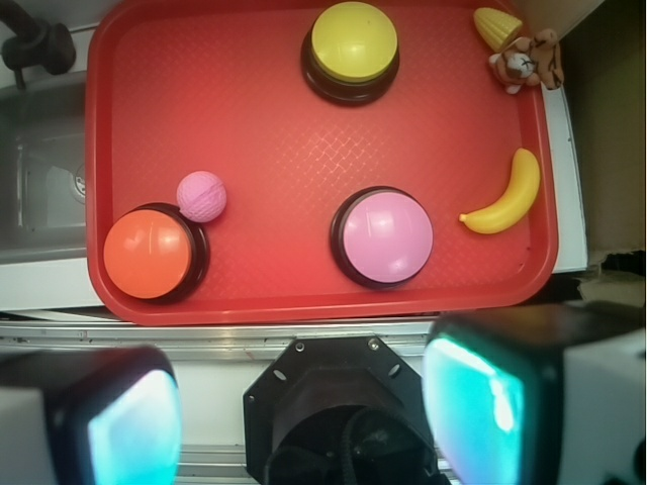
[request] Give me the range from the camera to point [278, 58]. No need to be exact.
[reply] 30 cm.
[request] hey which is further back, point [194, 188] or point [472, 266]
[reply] Point [472, 266].
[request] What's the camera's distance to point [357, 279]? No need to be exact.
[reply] 28 cm.
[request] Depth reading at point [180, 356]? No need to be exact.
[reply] 28 cm.
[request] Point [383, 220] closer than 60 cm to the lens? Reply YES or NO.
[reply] YES.
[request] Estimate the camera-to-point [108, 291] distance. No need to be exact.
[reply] 26 cm.
